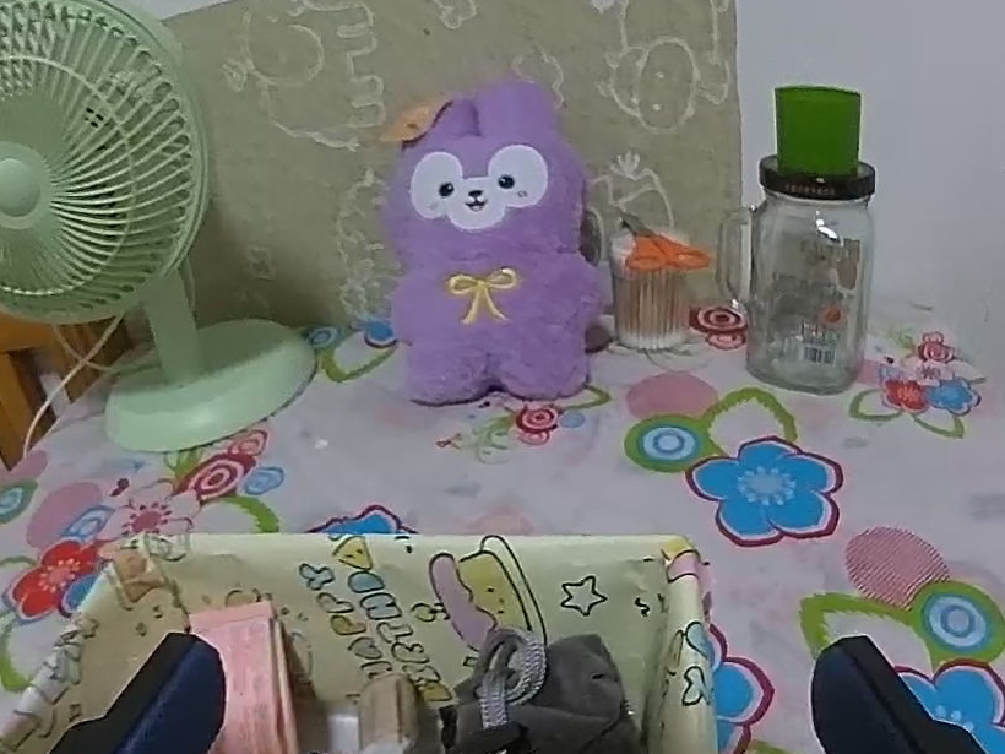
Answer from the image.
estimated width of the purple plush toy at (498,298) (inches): 4.7
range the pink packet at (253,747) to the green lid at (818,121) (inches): 16.2
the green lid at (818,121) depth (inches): 14.9
